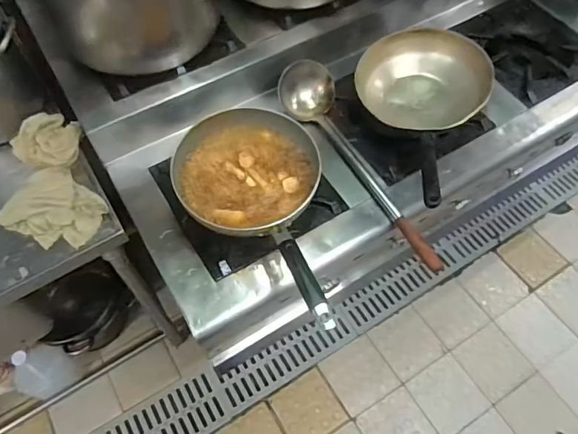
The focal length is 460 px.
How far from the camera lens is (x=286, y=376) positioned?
1.719 metres

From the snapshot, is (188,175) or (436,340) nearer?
(188,175)

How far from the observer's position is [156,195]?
99.6 cm

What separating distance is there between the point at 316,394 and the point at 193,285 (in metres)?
1.019

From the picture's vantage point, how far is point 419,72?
1.116m

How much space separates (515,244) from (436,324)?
55.6 centimetres

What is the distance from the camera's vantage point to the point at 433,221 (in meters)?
1.144

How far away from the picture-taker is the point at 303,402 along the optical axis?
168.1 centimetres

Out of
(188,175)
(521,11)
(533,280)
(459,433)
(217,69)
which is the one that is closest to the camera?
(188,175)

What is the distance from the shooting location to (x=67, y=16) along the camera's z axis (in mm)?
912

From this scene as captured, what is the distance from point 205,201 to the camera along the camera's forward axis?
0.919 meters

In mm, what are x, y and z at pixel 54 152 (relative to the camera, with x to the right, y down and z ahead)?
(-501, -138, 967)

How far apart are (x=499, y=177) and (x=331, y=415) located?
1032 millimetres

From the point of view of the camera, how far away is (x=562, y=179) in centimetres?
219.5

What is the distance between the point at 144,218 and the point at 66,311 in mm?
897

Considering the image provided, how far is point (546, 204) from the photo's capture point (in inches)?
84.16

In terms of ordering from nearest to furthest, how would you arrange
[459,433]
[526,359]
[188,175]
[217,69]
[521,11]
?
[188,175]
[217,69]
[521,11]
[459,433]
[526,359]

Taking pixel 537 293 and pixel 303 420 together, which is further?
pixel 537 293

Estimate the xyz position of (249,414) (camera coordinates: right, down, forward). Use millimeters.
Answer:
(-143, 718, 1658)

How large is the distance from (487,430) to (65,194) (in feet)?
5.223

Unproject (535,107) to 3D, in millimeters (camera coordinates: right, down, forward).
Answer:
(631, -280, 1177)

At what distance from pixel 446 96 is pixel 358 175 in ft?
0.946

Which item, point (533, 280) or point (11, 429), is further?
point (533, 280)
